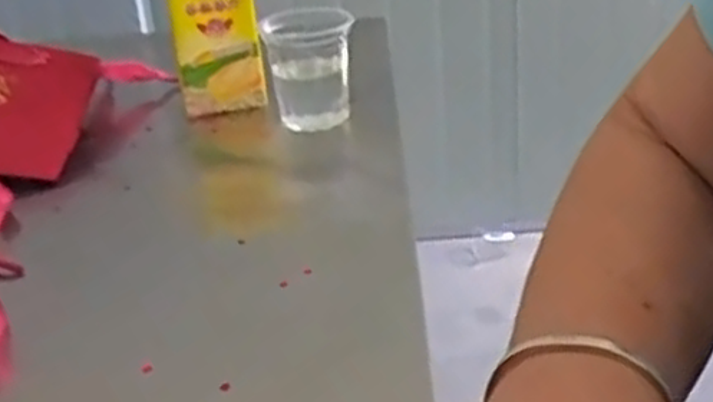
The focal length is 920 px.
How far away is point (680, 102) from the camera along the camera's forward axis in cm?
34.5

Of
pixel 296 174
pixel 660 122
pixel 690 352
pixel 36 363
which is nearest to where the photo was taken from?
pixel 690 352

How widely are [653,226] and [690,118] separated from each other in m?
0.053

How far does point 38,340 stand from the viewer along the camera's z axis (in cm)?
50.5

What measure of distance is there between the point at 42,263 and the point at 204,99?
8.75 inches

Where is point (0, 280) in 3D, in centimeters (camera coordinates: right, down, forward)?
(-20.4, 4.5, 52.8)

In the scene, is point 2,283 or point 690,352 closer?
point 690,352

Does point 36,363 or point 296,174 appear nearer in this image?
point 36,363

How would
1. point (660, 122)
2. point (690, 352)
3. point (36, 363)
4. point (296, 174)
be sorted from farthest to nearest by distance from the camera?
point (296, 174) → point (36, 363) → point (660, 122) → point (690, 352)

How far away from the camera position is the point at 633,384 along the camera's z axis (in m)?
0.266

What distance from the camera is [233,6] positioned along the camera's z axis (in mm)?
703

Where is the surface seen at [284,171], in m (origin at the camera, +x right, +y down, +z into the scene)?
(-0.055, -0.023, 0.709)

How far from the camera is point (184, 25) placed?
0.703 meters

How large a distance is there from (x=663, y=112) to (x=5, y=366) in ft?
1.111

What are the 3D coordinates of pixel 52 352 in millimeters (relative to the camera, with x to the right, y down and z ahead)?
(-165, 82, 500)

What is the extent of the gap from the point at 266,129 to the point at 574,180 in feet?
1.338

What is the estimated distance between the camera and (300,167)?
71.3 centimetres

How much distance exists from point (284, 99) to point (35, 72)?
0.649ft

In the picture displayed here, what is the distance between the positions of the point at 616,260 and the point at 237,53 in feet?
1.555

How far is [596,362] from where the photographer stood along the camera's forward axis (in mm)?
269

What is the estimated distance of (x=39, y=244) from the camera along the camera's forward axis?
574 millimetres

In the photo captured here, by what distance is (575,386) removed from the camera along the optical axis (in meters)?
0.259

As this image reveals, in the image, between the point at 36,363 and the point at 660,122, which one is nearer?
the point at 660,122
